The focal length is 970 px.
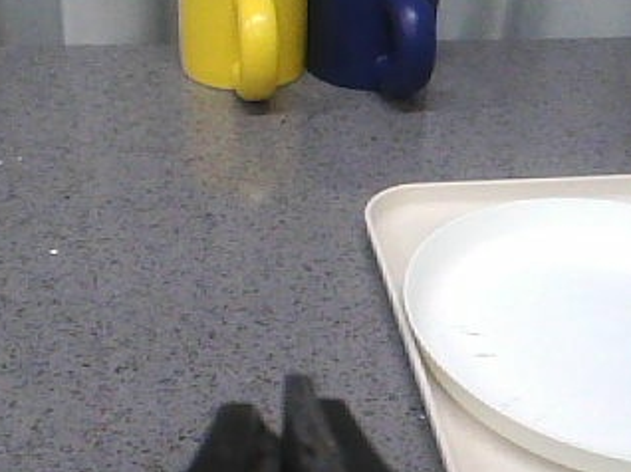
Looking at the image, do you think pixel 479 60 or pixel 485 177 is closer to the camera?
pixel 485 177

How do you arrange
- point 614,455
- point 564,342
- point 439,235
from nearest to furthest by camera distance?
point 614,455 → point 564,342 → point 439,235

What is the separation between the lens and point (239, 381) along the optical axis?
39.8 cm

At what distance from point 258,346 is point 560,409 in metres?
0.13

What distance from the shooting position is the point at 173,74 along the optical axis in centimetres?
66.6

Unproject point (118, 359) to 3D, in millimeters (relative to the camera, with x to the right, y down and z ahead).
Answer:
(-83, 52, 407)

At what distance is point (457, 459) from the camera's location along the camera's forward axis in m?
0.36

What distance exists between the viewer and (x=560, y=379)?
40.3 centimetres

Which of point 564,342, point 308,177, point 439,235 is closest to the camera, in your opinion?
point 564,342

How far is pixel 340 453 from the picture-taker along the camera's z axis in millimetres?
103

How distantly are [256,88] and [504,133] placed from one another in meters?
0.15

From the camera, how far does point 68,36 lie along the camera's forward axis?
705 millimetres

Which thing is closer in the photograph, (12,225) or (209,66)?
(12,225)

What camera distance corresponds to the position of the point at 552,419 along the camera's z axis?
38.3 cm

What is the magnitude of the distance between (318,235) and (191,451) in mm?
162

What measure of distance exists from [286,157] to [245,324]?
0.16m

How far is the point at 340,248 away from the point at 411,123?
155 millimetres

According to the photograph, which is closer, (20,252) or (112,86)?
(20,252)

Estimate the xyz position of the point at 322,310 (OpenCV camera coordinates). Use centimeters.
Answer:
(0.3, 3.4, 44.2)

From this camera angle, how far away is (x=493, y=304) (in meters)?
0.45

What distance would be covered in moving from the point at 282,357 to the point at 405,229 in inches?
4.74

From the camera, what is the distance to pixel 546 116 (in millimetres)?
626

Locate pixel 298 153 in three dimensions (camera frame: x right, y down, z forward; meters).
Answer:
(-0.010, -0.048, 0.570)
